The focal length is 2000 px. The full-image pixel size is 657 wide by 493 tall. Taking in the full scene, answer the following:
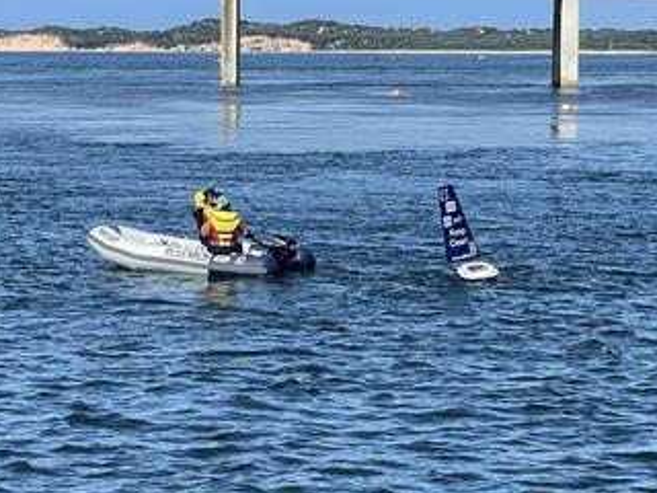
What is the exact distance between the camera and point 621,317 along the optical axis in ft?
145

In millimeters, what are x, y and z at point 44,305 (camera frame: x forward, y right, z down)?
(45433, -6479, 1331)

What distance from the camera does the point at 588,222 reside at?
2583 inches

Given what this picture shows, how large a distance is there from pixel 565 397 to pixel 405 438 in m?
4.51

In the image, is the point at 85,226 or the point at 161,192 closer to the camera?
the point at 85,226

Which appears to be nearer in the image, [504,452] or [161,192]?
[504,452]

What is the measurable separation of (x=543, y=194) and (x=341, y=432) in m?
46.1

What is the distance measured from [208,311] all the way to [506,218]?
23.4 meters

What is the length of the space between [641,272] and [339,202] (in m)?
20.8

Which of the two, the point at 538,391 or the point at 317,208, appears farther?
the point at 317,208

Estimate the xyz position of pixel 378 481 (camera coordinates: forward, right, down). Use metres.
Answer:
(28.08, 0.71, 3.29)

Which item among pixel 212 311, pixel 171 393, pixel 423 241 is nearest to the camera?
pixel 171 393

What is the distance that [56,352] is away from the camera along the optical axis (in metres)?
38.7

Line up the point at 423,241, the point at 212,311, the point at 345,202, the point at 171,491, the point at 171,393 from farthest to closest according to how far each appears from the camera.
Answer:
the point at 345,202 → the point at 423,241 → the point at 212,311 → the point at 171,393 → the point at 171,491

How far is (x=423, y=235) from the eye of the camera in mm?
60869

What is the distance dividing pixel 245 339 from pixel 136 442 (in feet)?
34.5

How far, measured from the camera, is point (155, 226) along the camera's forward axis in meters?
63.1

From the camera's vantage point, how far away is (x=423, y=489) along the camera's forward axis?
1090 inches

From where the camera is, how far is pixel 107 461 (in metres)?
29.2

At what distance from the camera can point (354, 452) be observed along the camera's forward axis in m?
29.9

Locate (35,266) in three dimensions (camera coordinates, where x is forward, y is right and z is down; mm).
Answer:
(52805, -7747, 513)

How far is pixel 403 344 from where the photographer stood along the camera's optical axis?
40.1 m

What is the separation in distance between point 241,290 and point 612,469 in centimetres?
2011
